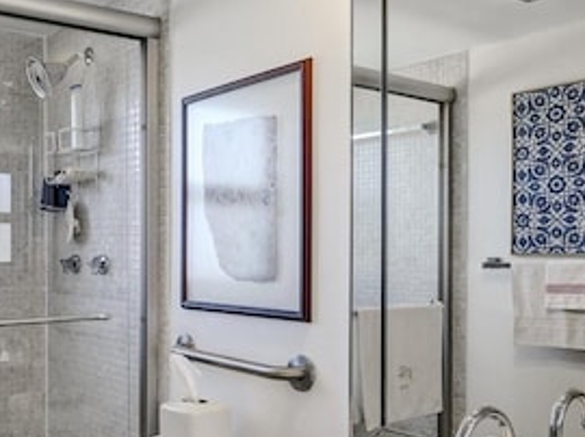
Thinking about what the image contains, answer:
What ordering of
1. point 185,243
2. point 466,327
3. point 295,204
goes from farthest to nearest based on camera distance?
point 185,243, point 295,204, point 466,327

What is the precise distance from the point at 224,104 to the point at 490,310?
2.99ft

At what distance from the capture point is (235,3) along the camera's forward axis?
1969 millimetres

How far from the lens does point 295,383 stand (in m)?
1.75

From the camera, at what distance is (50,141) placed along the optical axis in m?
2.19

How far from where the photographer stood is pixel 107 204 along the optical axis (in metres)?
2.24

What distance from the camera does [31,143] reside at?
2145 millimetres

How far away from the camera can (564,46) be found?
1389 mm

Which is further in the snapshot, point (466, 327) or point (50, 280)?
point (50, 280)

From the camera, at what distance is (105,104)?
2.25 m

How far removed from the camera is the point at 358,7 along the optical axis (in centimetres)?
168

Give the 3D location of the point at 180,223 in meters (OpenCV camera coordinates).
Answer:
(-0.35, 0.02, 2.12)

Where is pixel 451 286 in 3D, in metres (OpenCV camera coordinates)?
(0.31, 0.14, 1.54)

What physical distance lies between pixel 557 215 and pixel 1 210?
1.54 metres

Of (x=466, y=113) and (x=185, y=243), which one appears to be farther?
(x=185, y=243)

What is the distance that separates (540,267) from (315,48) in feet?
2.38

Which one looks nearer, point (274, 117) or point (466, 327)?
point (466, 327)

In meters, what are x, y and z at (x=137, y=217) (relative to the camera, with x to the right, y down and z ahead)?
(-0.50, 0.00, 2.22)

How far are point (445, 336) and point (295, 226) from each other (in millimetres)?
446

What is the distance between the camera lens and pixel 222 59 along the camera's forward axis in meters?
2.00

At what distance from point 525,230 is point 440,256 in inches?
7.3

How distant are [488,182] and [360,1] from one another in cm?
51

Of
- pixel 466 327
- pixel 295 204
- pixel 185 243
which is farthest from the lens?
pixel 185 243
